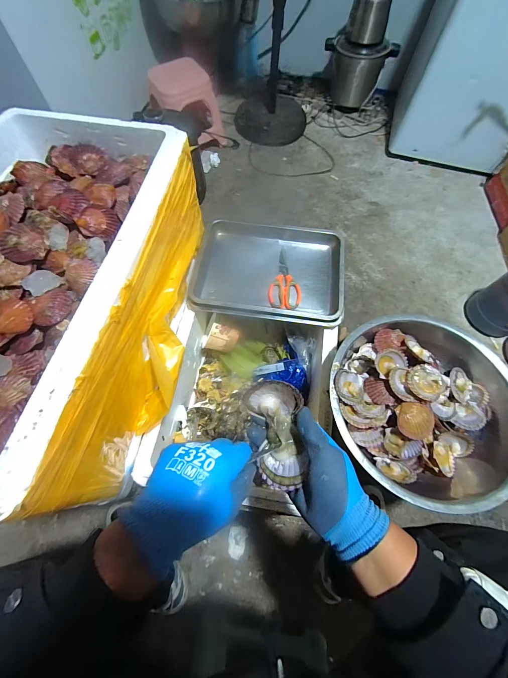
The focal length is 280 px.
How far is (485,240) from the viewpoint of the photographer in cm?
119.5

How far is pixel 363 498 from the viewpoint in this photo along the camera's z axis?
0.309 metres

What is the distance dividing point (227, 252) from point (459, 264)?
100.7 centimetres

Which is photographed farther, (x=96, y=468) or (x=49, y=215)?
(x=49, y=215)

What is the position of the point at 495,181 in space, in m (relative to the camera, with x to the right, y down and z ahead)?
(1.118, -0.732, 1.307)

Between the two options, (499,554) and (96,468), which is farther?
(96,468)

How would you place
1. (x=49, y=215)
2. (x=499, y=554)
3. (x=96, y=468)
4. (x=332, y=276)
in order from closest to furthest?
(x=499, y=554) < (x=96, y=468) < (x=49, y=215) < (x=332, y=276)

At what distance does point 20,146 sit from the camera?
590 millimetres

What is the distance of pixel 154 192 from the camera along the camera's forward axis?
0.485 m

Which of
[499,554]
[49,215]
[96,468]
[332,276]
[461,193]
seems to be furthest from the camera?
[461,193]

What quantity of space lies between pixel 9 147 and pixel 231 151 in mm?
1048

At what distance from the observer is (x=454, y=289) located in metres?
1.095

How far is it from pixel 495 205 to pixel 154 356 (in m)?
1.580

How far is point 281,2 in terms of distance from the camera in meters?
1.074

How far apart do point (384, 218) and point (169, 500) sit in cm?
137.9

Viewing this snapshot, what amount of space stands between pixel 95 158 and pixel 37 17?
0.816 m

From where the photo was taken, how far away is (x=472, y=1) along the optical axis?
3.155 ft

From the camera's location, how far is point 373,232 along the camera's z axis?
1.228 metres

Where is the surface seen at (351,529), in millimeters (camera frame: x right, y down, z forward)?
(101, 198, 294)

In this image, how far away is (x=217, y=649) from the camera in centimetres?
57.4

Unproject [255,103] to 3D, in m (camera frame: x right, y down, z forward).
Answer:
(0.007, -1.230, 1.474)

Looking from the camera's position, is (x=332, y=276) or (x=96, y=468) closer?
(x=96, y=468)

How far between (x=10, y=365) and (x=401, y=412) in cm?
70.2
